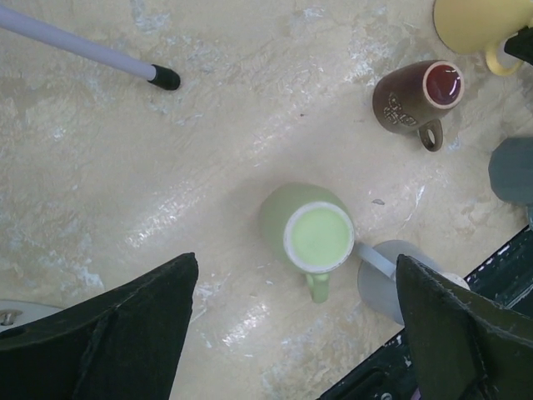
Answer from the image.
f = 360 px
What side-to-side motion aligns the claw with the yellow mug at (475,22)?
16.6 cm right, roughly.
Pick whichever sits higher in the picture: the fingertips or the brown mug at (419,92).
In the picture, the brown mug at (419,92) appears higher than the fingertips.
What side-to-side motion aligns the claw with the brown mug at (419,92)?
9.9 cm right, roughly.
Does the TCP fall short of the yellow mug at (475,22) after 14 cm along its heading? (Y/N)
Y.
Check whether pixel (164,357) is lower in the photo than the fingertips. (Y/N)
Y.
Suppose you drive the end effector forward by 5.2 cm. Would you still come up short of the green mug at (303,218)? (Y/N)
Y.
